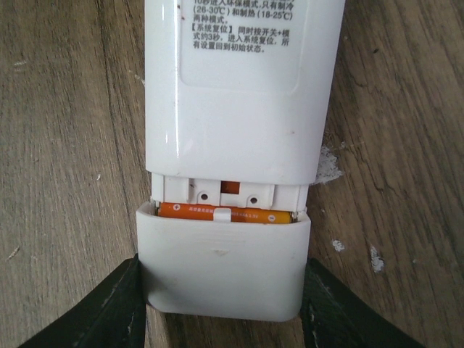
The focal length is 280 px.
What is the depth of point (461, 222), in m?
0.115
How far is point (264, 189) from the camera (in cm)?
8.5
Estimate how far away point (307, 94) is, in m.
0.078
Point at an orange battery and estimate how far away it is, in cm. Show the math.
Pixel: (191, 212)
Edges: (158, 209), (291, 217)
Apparent size = √((291 − 158)² + (217 − 209)²) = 133 px
Actual size ≈ 4.1 cm
Distance = focal length × actual size / apparent size = 280 × 4.1 / 133 = 8.6 cm
